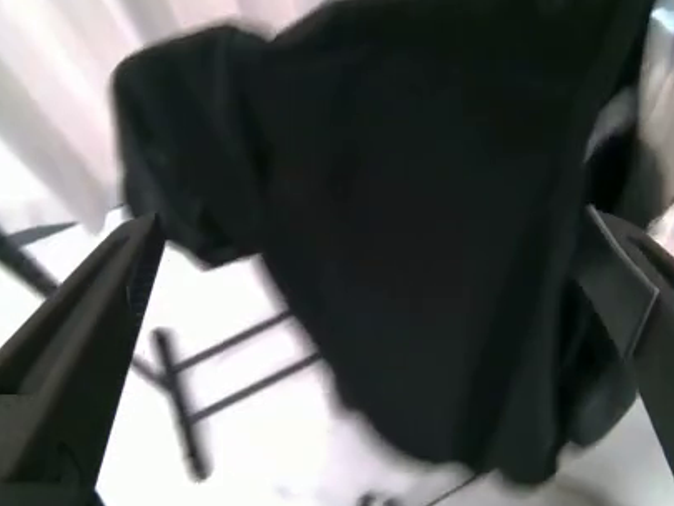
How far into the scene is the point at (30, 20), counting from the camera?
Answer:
115.3 cm
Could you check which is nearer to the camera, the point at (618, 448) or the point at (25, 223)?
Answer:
the point at (618, 448)
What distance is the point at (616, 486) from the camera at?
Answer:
103.7 cm
